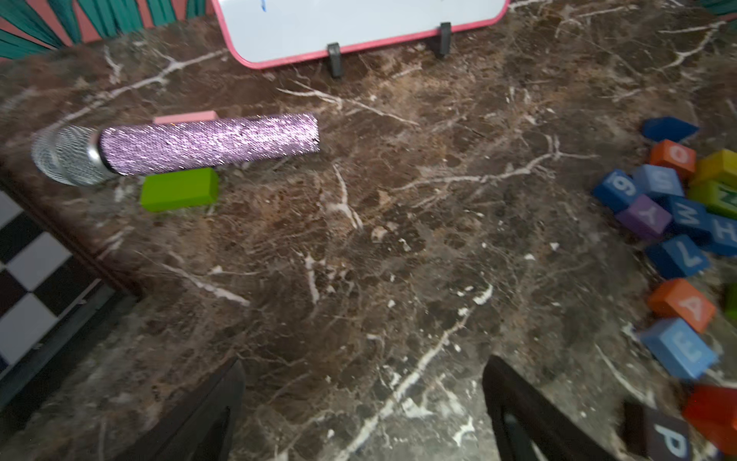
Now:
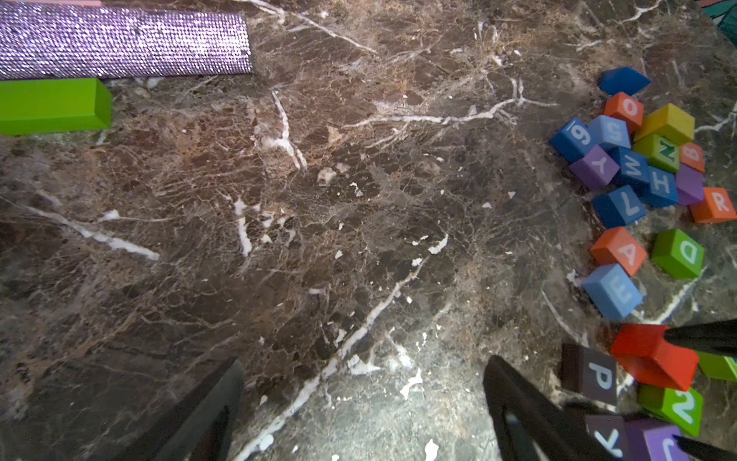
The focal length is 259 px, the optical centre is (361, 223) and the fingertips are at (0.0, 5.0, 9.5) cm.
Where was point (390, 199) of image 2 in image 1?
[435, 252]
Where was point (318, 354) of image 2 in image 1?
[376, 395]
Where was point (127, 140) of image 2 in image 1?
[228, 211]
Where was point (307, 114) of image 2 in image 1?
[361, 182]
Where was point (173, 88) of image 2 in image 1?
[260, 168]
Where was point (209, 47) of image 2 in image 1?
[289, 139]
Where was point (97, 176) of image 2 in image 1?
[207, 240]
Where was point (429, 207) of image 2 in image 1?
[472, 260]
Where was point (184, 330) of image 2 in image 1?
[267, 366]
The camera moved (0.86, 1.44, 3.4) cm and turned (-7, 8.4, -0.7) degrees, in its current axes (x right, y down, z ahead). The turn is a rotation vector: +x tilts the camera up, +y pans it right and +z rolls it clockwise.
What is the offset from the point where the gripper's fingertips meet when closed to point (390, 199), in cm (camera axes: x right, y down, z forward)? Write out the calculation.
Same point in image 1: (435, 252)
Lens distortion: small, but non-square pixels can throw off triangulation
Depth ≈ 20.5 cm
Right of the camera = (x - centre x) · depth / focal length = (390 - 361) · 20.5 / 259 = 2.3 cm
Down from the camera = (y - centre y) · depth / focal length = (199 - 223) · 20.5 / 259 = -1.9 cm
Offset = (right, down, depth) - fingertips = (2.3, -1.9, 20.5) - (0.0, 5.0, 9.5) = (2.3, -6.9, 11.0) cm
If I closed now, would that point be between the fingertips? no
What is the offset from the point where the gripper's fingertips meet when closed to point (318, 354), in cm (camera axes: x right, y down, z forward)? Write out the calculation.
Same point in image 1: (376, 395)
Lens distortion: small, but non-square pixels can throw off triangulation
Depth ≈ 16.6 cm
Right of the camera ≈ -2.8 cm
Down from the camera ≈ 7.8 cm
Offset = (right, down, depth) - fingertips = (-2.8, 7.8, 16.6) - (0.0, 5.0, 9.5) = (-2.8, 2.8, 7.1) cm
If I closed now, would that point be between the fingertips? no
